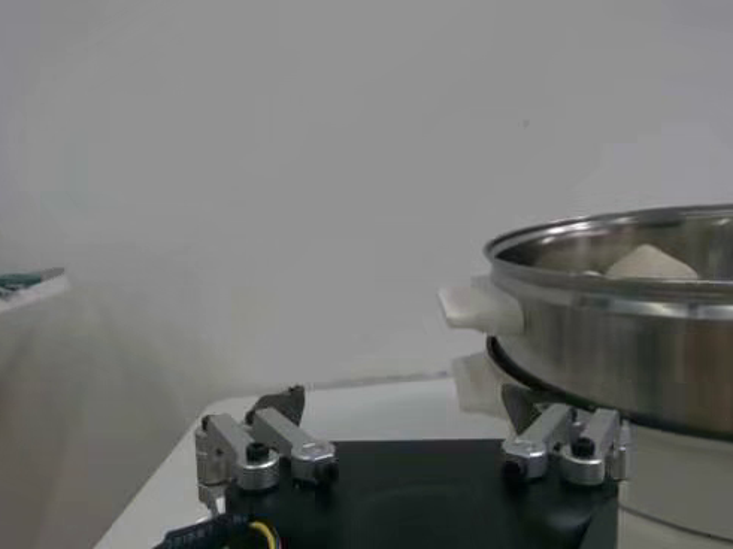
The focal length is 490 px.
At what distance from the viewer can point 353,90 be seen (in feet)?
2.008

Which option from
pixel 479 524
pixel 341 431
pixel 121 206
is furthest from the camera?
pixel 121 206

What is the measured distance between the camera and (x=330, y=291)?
2.205 feet

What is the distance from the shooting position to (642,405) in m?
0.231

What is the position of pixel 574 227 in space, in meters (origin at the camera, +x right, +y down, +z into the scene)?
(0.187, -0.042, 0.436)

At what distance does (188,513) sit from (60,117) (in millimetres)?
522

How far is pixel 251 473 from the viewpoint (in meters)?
0.150

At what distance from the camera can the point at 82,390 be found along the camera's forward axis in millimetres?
730

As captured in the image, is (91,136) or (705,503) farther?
(91,136)

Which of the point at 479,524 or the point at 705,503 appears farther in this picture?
the point at 705,503

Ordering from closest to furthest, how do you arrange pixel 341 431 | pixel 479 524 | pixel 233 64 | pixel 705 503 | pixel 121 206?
pixel 479 524, pixel 705 503, pixel 341 431, pixel 233 64, pixel 121 206

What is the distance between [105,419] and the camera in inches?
29.06

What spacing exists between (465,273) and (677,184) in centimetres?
29.0

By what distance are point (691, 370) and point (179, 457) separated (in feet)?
1.721

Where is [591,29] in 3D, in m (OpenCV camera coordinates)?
(0.269, -0.293, 0.576)

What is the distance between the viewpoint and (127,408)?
2.400ft

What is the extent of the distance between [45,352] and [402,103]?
617 millimetres

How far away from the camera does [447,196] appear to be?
63.2 centimetres

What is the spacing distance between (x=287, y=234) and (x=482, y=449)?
1.726 ft

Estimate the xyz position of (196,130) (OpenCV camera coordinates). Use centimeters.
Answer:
(-21.9, -18.5, 63.8)

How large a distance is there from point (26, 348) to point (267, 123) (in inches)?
19.14

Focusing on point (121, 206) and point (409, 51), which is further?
point (121, 206)

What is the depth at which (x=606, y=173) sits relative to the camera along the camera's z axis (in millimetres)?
611
